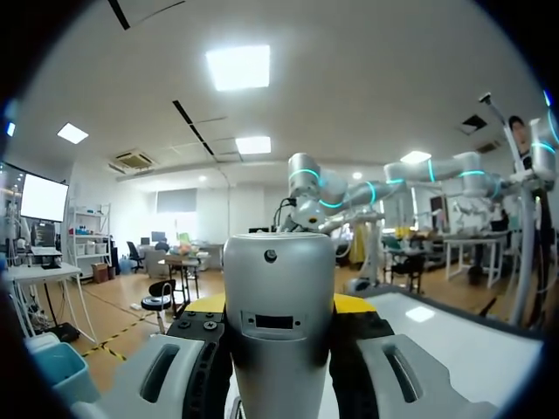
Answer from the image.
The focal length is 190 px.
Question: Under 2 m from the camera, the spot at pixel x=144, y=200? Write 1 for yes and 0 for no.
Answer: 0

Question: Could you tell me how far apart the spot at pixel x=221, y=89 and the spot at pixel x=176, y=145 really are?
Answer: My estimate is 1.71 m.

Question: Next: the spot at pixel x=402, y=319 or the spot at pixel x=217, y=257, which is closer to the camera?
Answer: The spot at pixel x=402, y=319 is closer.

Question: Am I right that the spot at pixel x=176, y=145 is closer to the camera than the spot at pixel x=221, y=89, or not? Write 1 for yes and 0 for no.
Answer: 0

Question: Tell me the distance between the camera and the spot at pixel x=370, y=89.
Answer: Depth: 1.66 m.

